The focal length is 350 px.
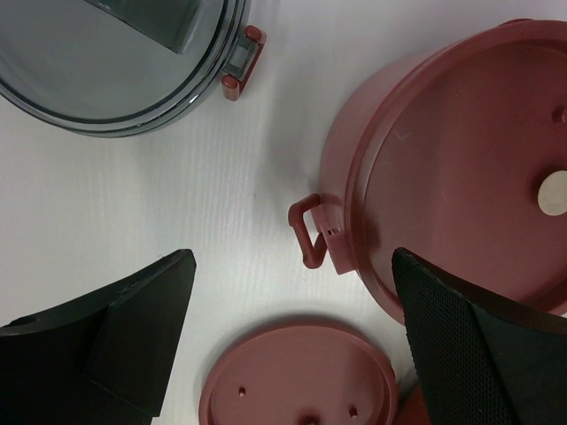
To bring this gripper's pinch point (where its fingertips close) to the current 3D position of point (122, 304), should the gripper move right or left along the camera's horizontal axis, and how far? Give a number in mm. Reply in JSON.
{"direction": "left", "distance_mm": 44}

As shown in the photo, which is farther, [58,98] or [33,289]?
[33,289]

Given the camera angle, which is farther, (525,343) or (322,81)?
(322,81)

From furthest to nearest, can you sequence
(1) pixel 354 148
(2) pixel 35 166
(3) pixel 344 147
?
(2) pixel 35 166
(3) pixel 344 147
(1) pixel 354 148

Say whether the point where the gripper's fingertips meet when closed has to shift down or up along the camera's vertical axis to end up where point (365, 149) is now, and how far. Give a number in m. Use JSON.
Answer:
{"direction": "up", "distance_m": 0.046}

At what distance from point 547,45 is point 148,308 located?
0.18 m

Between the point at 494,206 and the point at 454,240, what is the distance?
0.078ft

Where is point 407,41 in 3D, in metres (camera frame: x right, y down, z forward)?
(0.068, -0.097, 0.194)

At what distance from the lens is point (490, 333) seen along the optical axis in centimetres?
7.5

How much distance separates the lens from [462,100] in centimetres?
14.3

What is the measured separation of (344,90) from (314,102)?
18 millimetres

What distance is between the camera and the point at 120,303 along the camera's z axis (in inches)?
3.51

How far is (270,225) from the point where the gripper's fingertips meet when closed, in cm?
7.1

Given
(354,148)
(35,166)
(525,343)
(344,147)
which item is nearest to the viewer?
(525,343)

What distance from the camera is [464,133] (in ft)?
0.48

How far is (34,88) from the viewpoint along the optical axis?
0.542 feet

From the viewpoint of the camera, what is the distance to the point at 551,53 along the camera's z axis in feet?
0.46

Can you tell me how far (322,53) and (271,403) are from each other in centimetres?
24.4

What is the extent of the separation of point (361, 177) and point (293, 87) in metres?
0.08

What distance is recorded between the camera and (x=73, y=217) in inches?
8.09

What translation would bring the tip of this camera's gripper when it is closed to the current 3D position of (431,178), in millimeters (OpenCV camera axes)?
(63, -34, 3)

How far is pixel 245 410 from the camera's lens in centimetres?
25.8

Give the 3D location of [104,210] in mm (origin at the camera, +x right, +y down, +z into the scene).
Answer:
(-110, -2, 206)

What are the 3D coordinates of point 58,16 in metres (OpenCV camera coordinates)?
(-0.110, -0.094, 0.164)

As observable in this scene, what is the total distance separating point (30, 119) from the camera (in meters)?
0.19

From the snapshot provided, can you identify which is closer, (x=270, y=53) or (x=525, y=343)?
(x=525, y=343)
